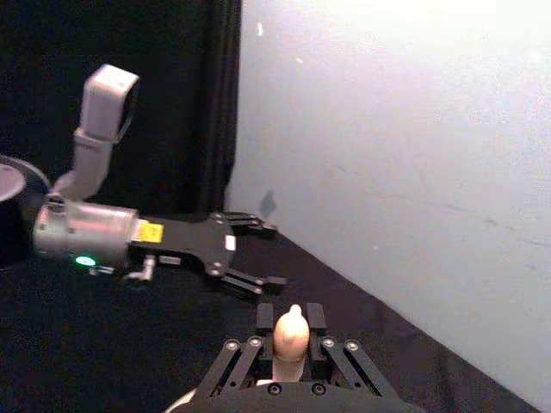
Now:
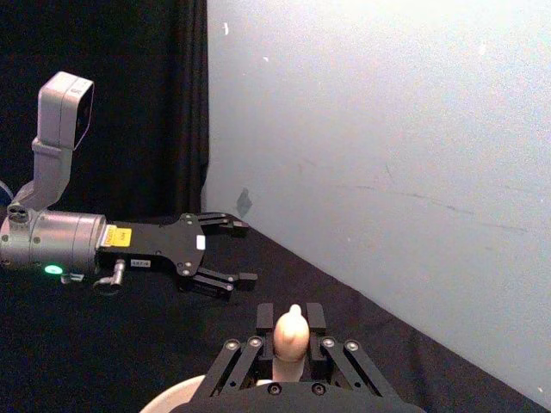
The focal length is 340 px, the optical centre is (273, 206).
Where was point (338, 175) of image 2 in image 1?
[369, 181]
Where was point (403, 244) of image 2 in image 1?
[434, 257]
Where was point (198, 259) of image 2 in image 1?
[227, 259]
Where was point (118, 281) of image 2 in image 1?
[147, 277]
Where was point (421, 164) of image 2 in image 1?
[459, 175]
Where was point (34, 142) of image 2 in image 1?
[77, 133]
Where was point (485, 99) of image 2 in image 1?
[534, 109]
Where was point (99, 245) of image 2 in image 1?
[131, 239]
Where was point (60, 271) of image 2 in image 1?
[92, 263]
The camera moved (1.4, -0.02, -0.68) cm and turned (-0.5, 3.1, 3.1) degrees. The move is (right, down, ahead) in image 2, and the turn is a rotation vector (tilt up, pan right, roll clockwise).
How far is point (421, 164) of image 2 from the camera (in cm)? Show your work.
Same point in image 1: (459, 175)
Lens distortion: small
Corrected for the turn = (459, 175) rotated by (0.5, -3.1, -3.1) degrees = (434, 164)
Disparity in x = 434 - 421 = 13 px
Pixels from centre = 434 - 273 = 161 px
Depth = (focal length · move right - pixels from centre · move ahead) / disparity = (340 · 1.4 - 161 · (-0.68)) / 13 = (476 - (-109.48)) / 13 = 585.48 / 13 = 45.0 cm
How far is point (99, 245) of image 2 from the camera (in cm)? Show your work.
Same point in image 1: (131, 239)
Lens distortion: small
Corrected for the turn = (131, 239) rotated by (0.5, -3.1, -3.1) degrees = (111, 245)
Disparity in x = 111 - 99 = 12 px
Pixels from centre = 111 - 273 = -162 px
Depth = (focal length · move right - pixels from centre · move ahead) / disparity = (340 · 1.4 - (-162) · (-0.68)) / 12 = (476 - 110.16) / 12 = 365.84 / 12 = 30.5 cm
